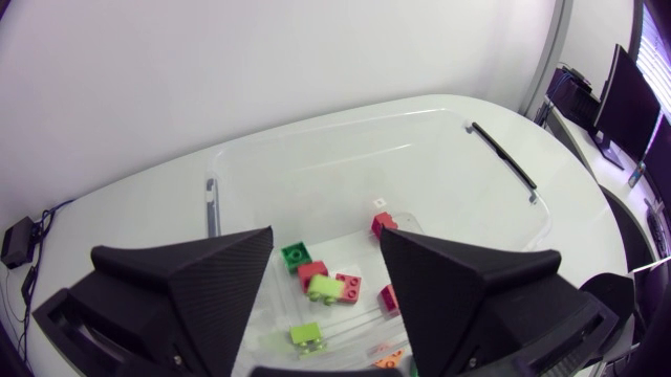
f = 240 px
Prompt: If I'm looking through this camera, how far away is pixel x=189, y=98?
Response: 0.385 metres

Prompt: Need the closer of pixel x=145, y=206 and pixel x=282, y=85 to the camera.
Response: Pixel x=145, y=206

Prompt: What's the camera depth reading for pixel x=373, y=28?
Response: 0.452 metres

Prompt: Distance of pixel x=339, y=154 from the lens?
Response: 0.237 metres

